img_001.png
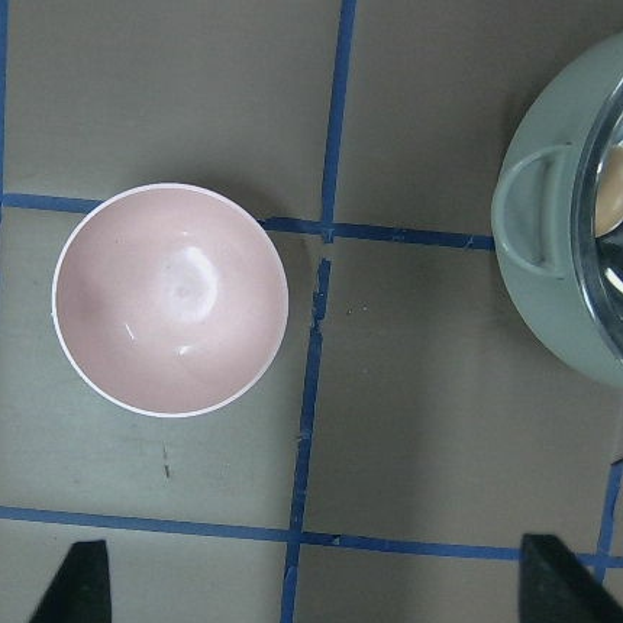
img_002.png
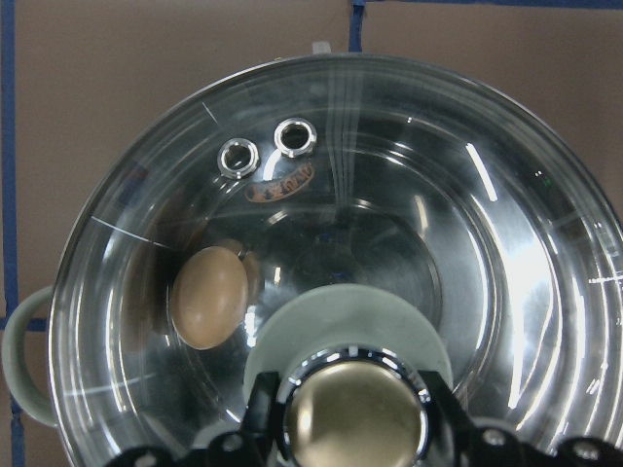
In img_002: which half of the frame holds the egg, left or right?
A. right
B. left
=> B.
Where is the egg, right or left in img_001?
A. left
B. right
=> B.
